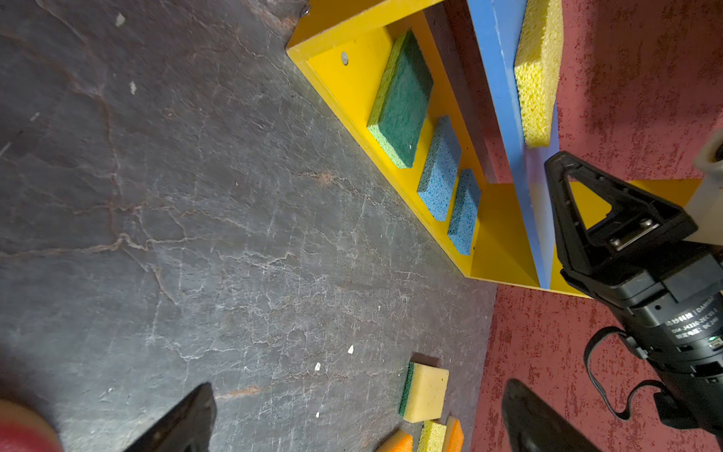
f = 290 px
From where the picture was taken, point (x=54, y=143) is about 127 mm away.
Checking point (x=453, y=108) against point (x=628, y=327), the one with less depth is point (x=628, y=327).
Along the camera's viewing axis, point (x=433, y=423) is 456 mm out.
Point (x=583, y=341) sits 717 mm from the camera.
